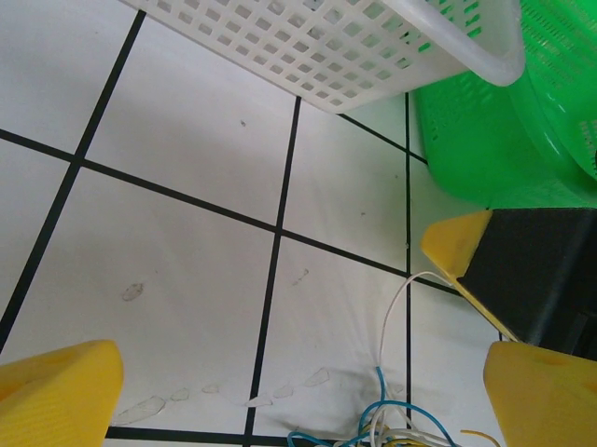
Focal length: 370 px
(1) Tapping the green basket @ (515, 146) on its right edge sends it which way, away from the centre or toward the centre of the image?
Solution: toward the centre
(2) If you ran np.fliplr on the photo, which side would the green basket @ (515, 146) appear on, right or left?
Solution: left
